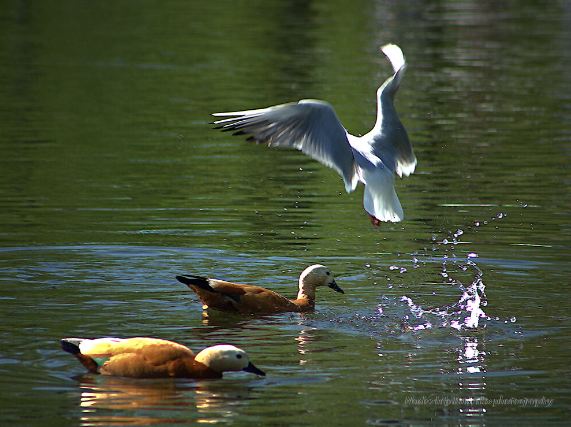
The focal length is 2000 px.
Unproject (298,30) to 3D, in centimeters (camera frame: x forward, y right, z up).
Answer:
(7505, 50, 684)

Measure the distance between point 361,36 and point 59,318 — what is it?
53.7 metres

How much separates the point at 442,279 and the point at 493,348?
171 inches

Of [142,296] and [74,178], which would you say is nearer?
[142,296]

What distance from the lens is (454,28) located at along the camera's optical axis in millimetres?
79730

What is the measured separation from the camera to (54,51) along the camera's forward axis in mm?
61067

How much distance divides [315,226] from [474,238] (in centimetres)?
216

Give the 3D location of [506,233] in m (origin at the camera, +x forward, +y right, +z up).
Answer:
(24.68, 2.72, -0.25)

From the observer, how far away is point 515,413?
14038 mm

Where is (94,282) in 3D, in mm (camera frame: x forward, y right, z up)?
(20270, -1929, -696)

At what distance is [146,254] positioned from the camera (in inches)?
880

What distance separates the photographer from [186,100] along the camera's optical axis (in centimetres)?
4544

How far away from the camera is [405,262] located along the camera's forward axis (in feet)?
72.9

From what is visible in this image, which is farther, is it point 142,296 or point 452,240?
point 452,240

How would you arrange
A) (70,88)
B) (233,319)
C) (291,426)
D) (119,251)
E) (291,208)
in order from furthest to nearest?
(70,88), (291,208), (119,251), (233,319), (291,426)

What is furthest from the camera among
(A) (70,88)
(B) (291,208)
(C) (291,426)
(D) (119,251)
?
(A) (70,88)

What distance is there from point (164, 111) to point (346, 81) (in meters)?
9.62

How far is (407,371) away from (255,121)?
372 centimetres

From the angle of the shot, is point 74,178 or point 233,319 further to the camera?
point 74,178

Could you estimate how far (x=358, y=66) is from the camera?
2277 inches

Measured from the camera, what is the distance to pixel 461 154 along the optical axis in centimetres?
3496

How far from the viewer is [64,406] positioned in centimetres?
1379

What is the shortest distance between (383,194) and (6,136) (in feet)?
60.1
